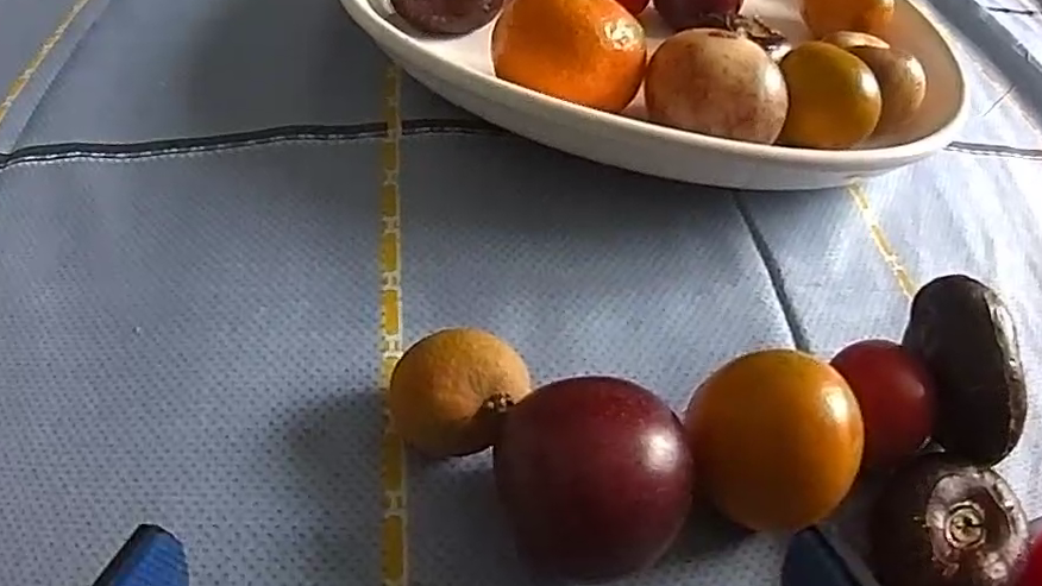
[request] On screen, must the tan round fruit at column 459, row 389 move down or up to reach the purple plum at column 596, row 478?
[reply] down
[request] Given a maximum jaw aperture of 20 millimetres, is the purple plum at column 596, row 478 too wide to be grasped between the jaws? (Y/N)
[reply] Y
